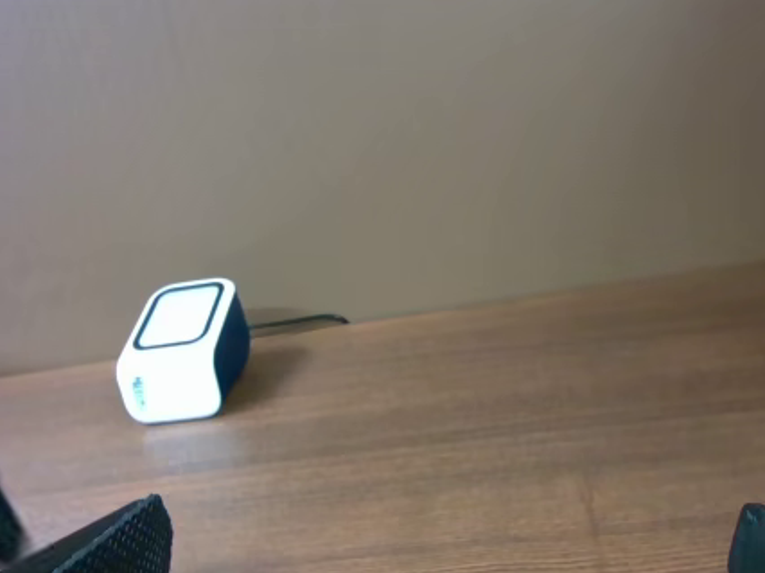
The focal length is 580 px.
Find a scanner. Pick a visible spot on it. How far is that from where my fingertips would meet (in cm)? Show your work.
Where the fingertips would meet: pixel (449, 529), depth ≈ 9.5 cm
Scanner: pixel (184, 347), depth ≈ 49.6 cm
Ahead = object depth - fingertip depth = 49.6 - 9.5 = 40.1 cm
Right of the fingertips ≈ -22.7 cm
Down from the fingertips ≈ -0.8 cm
Straight-line distance = √(ahead² + right² + down²) = √(40.1² + (-22.7)² + (-0.8)²) = 46.1 cm
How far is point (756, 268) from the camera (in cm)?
60.2
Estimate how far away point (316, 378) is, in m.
0.54
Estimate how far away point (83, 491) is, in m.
0.44
